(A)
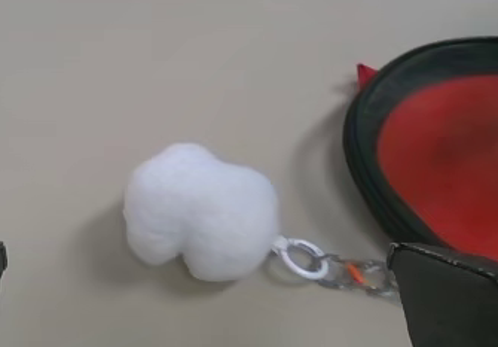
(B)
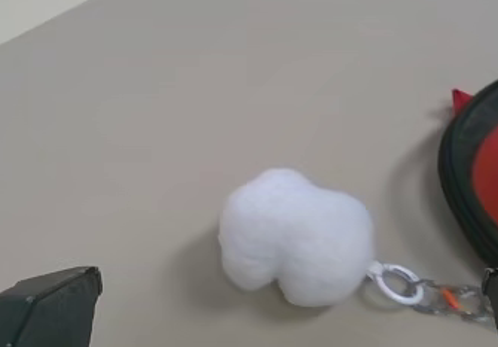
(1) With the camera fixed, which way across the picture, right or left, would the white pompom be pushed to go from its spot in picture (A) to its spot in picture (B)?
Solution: right
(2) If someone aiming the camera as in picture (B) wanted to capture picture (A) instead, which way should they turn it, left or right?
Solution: right
